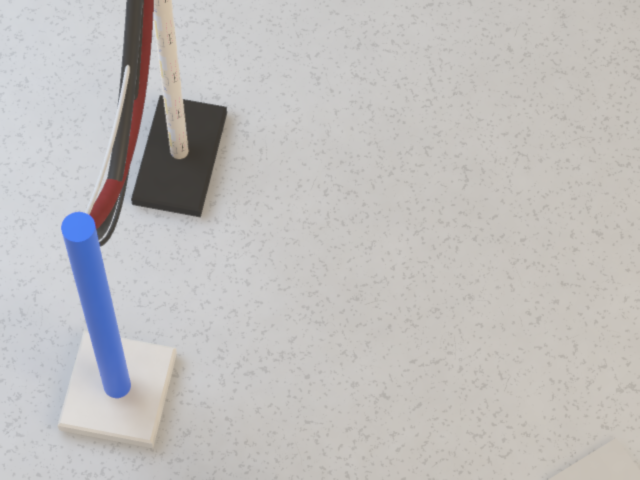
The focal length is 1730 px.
**Tell me the distance from the viewpoint to the spot at pixel column 121, row 147. (Unit: centimeters) Just the number.**
122

**distance camera the spot at pixel column 84, row 399
(Unit: centimeters) Just the number.**
138

**Give me the range from the camera to the spot at pixel column 253, row 50. (Unit: centimeters) Just the number.**
155

**Kindly provide the distance between the spot at pixel column 478, row 387 and the spot at pixel column 117, row 437. (Unit: centimeters) Just the number.**
29

**Depth of the spot at pixel column 131, row 404 from the viewer in centimeters? Just the number.**
138

